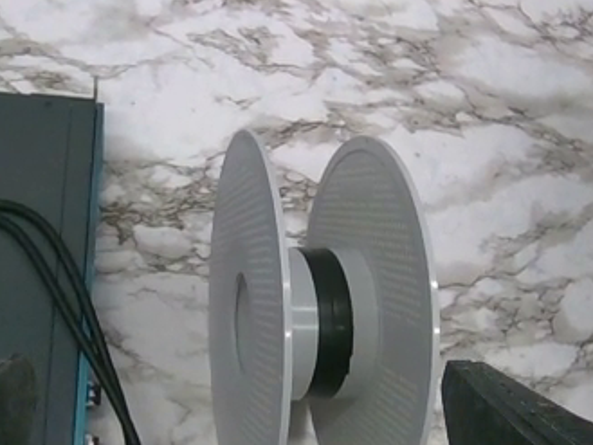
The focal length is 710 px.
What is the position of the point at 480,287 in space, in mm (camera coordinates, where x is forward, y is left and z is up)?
(530, -137, -49)

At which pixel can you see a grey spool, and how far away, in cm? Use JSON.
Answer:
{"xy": [323, 328], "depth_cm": 33.9}

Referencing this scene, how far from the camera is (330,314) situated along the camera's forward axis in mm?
341

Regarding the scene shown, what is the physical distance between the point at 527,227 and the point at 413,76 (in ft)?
0.51

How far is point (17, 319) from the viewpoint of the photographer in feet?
1.29

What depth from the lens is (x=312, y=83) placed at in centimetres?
56.8

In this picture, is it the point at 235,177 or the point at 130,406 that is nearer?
the point at 235,177

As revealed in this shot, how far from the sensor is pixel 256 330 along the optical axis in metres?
0.31

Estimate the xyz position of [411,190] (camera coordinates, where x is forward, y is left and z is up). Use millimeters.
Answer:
(314, -50, 14)

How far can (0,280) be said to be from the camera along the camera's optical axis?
400mm

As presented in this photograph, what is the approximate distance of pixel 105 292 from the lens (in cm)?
45.7

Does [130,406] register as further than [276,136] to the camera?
No

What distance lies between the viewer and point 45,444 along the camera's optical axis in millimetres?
370

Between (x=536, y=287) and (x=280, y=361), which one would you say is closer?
(x=280, y=361)

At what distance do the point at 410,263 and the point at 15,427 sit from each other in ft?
0.68

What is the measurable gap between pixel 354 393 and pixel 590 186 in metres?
0.34

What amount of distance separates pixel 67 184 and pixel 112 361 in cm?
11.4

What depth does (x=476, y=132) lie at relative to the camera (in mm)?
589
